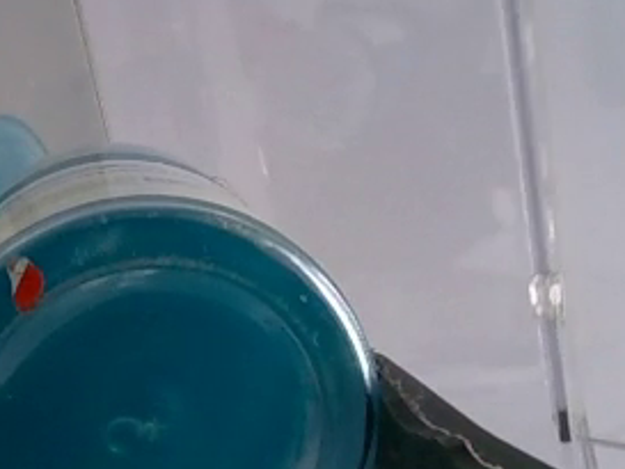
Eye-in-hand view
Not the pixel distance, the real one: how far is point [78, 376] from the round blue container near [136, 438]?
1.2 cm.

Find the real distance, not the image one, between point [12, 417] and point [232, 259].
3.7 cm.

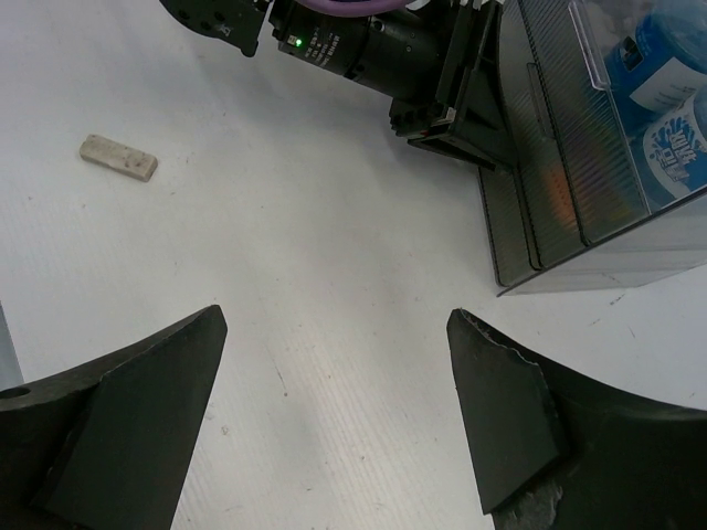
Not the pixel distance, the real one: how far is the drawer box near [552, 188] from point [93, 366]?
29.9 cm.

Find the real distance, not the image one, between point [612, 120] and point [475, 134].
9.4 cm.

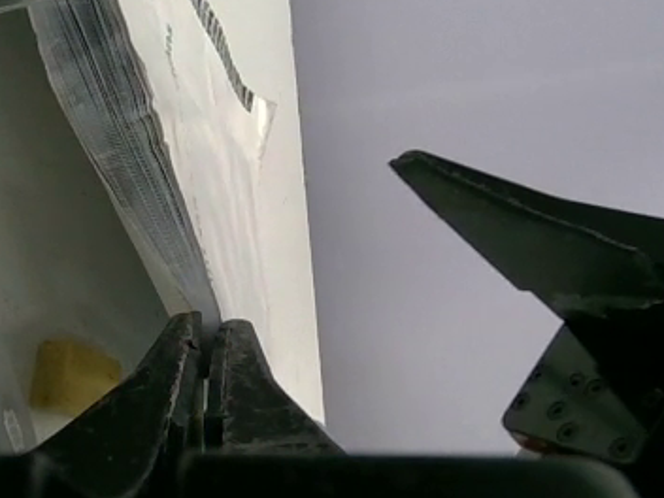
Not the pixel distance, the real one: how far is point [404, 191] from point [170, 402]?
50.6 cm.

Find the real distance, not the image one, between point [365, 19] and point [585, 85].
17.3 cm.

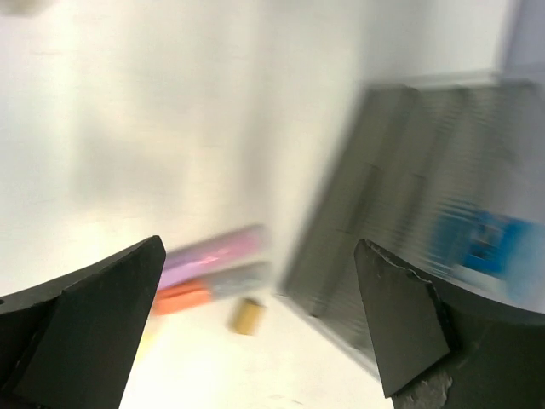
Not the pixel distance, the real one: how far is the pale ground near [129, 128] from point [61, 227]?
8.3 cm.

Find the real distance, not the image one, between point [445, 355] and point [392, 316].
3.3 cm.

